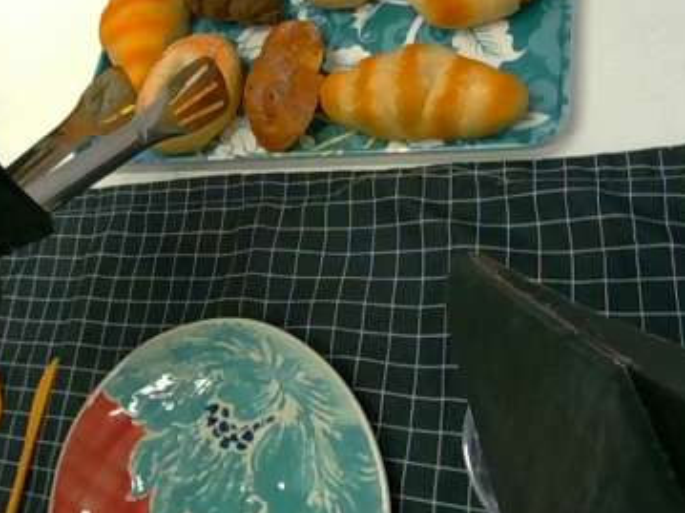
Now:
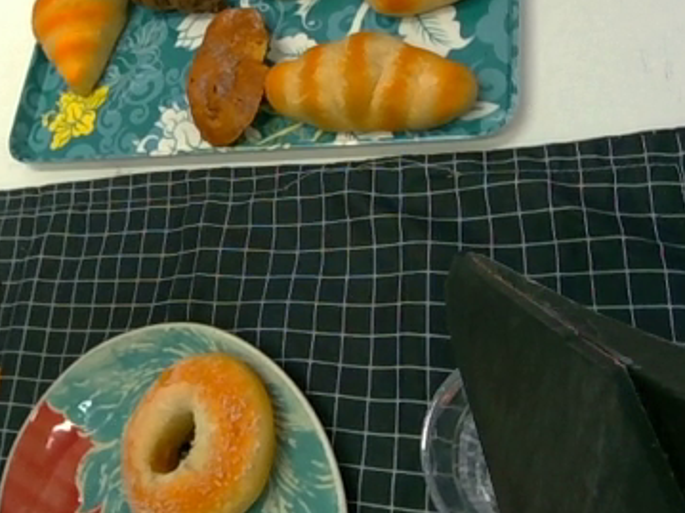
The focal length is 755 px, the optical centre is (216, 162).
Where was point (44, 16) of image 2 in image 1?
[111, 25]
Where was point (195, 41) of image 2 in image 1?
[254, 51]
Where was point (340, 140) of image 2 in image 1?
[392, 147]
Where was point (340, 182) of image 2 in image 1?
[391, 187]
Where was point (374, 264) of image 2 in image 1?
[423, 267]
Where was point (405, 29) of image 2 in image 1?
[458, 41]
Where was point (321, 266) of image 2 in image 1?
[370, 268]
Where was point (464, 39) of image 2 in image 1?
[517, 51]
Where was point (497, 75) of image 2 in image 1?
[548, 86]
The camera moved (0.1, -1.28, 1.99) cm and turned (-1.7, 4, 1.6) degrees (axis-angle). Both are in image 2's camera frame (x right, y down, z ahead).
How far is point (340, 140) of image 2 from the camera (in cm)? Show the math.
Same point in image 1: (392, 147)
Lens distortion: small
Without the rotation = (392, 147) rotated by (1.7, -4, -1.6) degrees = (337, 121)
Disparity in y = 121 - 140 = -19 px
Pixels from centre = 121 - 162 = -41 px
Depth = (focal length × move down - pixels from centre × move ahead) / disparity = (755 × (-1.28) - (-41) × 1.99) / (-19) = (-966.4 - (-81.59)) / (-19) = -884.81 / (-19) = 46.6 cm
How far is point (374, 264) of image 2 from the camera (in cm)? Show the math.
Same point in image 1: (423, 267)
Lens distortion: small
Without the rotation = (423, 267) rotated by (1.7, -4, -1.6) degrees = (369, 238)
Disparity in y = 238 - 264 = -26 px
Pixels from centre = 238 - 162 = 76 px
Depth = (focal length × move down - pixels from centre × move ahead) / disparity = (755 × (-1.28) - 76 × 1.99) / (-26) = (-966.4 - 151.24) / (-26) = -1117.64 / (-26) = 43.0 cm
